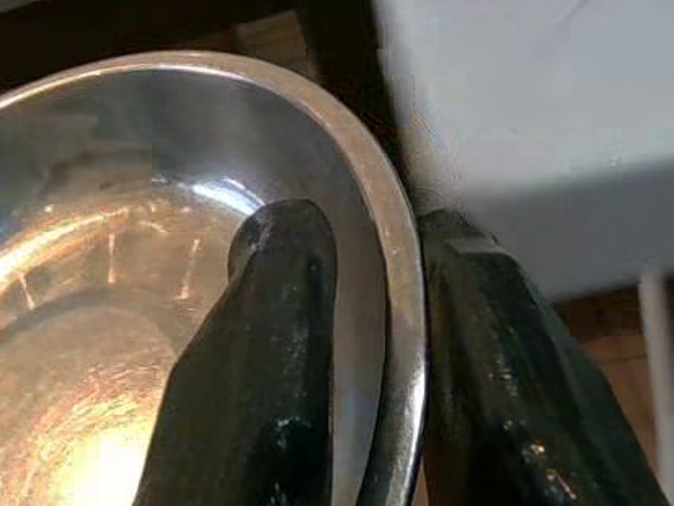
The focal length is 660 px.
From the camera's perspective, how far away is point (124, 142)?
0.537ft

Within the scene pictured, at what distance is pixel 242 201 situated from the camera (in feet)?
0.509

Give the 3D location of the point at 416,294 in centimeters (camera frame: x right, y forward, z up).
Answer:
(1.0, 8.5, -0.5)

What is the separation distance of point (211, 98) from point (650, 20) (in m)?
0.147

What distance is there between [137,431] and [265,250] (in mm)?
67

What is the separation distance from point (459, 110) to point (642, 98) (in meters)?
0.049

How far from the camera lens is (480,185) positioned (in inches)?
6.67

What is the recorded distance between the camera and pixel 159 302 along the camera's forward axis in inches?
5.98

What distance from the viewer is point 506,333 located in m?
0.069

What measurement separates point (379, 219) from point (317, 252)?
0.018 meters

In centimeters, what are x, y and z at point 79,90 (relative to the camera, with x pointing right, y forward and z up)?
(-6.2, 15.5, 3.9)

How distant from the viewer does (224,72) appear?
0.449 feet

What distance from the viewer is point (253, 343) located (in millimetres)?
67

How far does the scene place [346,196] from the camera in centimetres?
11.3

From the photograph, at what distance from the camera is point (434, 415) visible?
7.9 centimetres

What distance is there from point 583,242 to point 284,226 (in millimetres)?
98

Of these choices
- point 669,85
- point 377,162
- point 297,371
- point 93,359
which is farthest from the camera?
point 669,85

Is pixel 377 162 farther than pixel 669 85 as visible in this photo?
No

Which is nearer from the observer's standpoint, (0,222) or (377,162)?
(377,162)

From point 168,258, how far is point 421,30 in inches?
5.65

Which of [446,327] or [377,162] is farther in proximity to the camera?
[377,162]

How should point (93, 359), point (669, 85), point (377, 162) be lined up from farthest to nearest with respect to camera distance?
point (669, 85), point (93, 359), point (377, 162)

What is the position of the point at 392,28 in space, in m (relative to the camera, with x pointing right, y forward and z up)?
(0.022, 0.261, 0.090)
